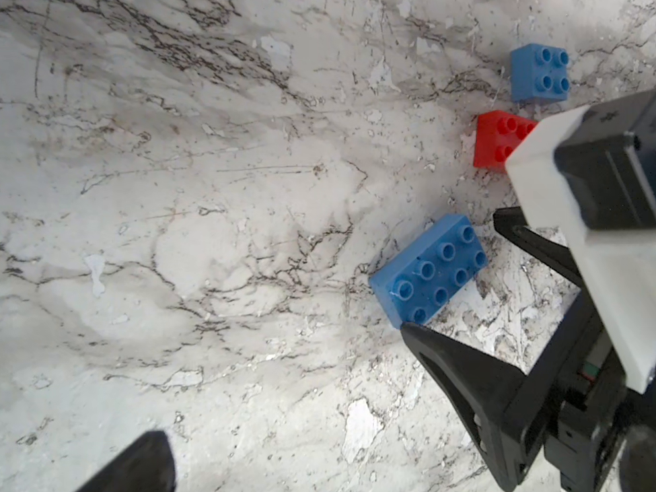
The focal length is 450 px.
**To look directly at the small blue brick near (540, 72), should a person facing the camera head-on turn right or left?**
left

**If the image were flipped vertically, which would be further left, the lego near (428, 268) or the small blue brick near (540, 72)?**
the lego

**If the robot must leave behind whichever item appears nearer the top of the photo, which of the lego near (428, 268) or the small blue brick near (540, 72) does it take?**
the lego

